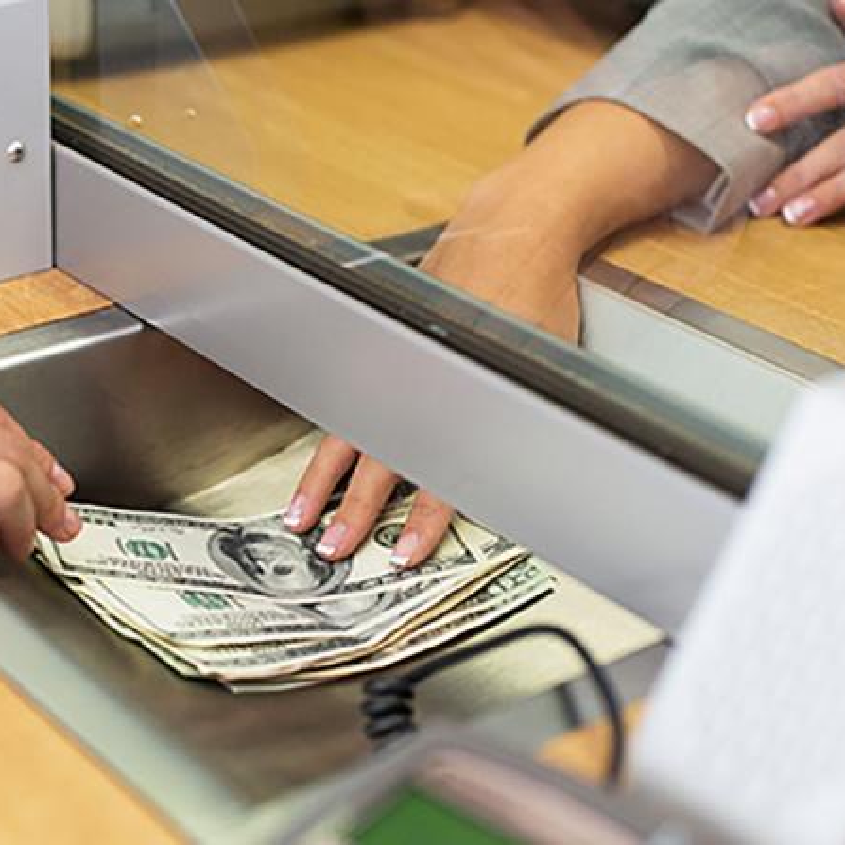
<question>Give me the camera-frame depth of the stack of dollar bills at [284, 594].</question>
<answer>83.1 cm</answer>
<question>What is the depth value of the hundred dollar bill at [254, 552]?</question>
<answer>85.4 cm</answer>
